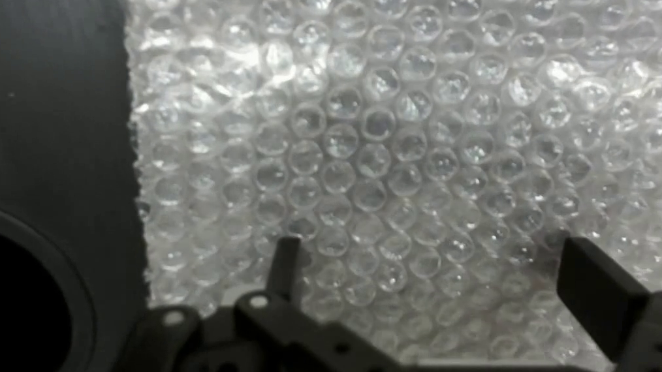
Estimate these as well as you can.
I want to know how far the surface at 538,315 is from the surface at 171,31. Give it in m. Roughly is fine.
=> 0.15
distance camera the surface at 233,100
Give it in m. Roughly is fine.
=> 0.15
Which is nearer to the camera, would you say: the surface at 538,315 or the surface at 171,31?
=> surface at 171,31
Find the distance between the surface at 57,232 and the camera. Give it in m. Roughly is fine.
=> 0.16
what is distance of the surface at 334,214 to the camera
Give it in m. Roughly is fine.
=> 0.16
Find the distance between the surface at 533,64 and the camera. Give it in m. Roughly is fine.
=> 0.15
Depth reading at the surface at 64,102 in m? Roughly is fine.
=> 0.15
